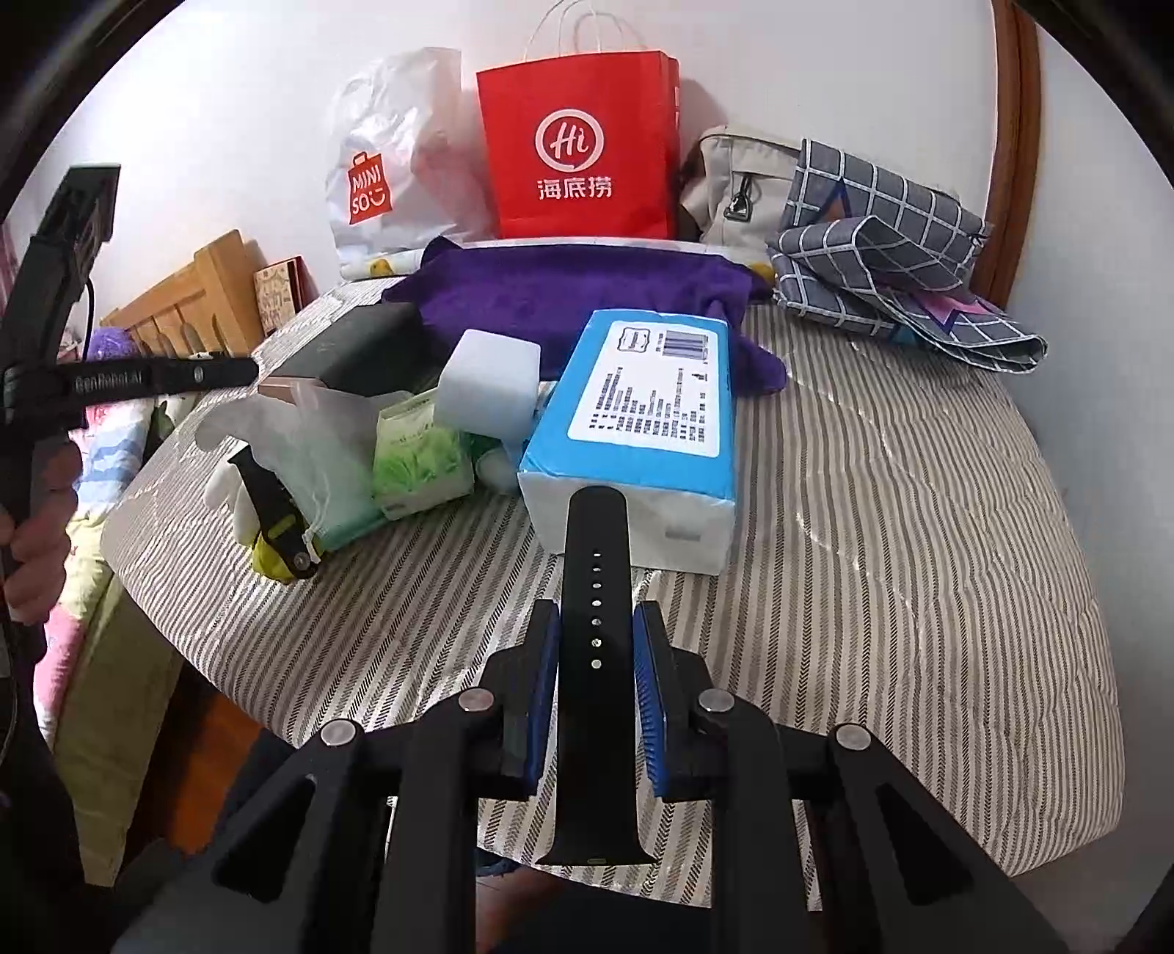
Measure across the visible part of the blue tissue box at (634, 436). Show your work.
Actual span ≈ 8.6 cm
Edge pixels: (537, 426), (734, 448)
Apparent span = √((734 − 537)² + (448 − 426)²) = 198 px
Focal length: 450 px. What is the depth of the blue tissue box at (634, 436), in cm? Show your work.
Depth = focal length × actual span / apparent span = 450 × 8.6 / 198 = 19.5 cm
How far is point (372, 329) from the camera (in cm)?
28.5
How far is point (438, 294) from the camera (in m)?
0.46
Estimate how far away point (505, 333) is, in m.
0.32
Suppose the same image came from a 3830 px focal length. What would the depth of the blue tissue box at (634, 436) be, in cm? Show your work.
Depth = focal length × actual span / apparent span = 3830 × 8.6 / 198 = 166.4 cm
